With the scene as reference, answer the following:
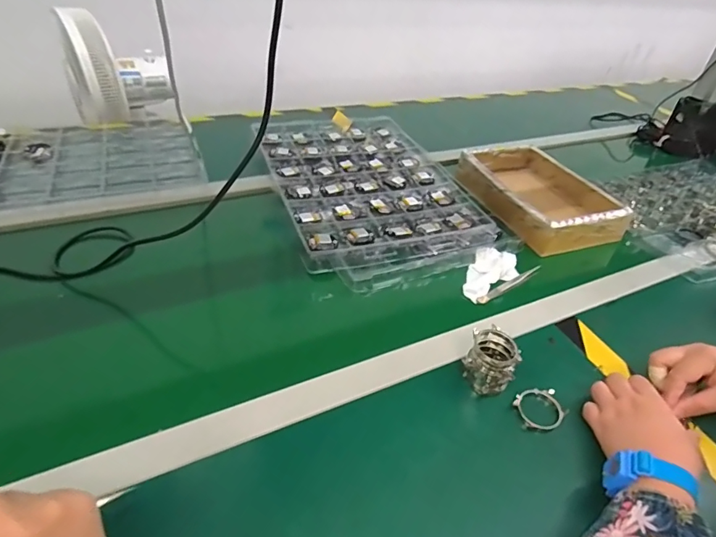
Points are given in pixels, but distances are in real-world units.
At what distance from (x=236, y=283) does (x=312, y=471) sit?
17.16 inches

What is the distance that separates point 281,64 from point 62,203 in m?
1.432

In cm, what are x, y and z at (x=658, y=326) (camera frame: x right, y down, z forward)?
(41.8, 8.0, 60.0)

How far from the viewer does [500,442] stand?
0.442 m

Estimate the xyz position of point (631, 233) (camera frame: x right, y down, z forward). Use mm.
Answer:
(472, -60, 749)

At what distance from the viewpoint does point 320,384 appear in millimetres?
473

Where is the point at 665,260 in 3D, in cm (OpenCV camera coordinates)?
(50.2, -1.3, 70.3)

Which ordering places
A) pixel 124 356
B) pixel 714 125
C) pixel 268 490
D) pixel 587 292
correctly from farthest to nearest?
1. pixel 714 125
2. pixel 124 356
3. pixel 587 292
4. pixel 268 490

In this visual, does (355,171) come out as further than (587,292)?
Yes

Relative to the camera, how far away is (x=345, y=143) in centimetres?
89.9

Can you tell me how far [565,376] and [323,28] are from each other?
181.0 cm

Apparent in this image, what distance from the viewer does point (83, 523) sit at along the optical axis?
0.293 meters

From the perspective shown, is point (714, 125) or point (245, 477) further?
point (714, 125)

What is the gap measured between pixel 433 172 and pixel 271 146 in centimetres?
30.6

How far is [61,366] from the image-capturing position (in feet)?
2.334

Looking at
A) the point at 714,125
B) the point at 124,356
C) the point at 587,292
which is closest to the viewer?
the point at 587,292

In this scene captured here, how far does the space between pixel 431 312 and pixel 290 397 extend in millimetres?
685

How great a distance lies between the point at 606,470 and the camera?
0.387m

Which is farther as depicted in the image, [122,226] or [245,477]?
[122,226]

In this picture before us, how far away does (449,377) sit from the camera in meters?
0.490

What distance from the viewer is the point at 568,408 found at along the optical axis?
0.465 metres

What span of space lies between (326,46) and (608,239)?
1.606 metres

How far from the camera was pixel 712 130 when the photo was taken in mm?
1012
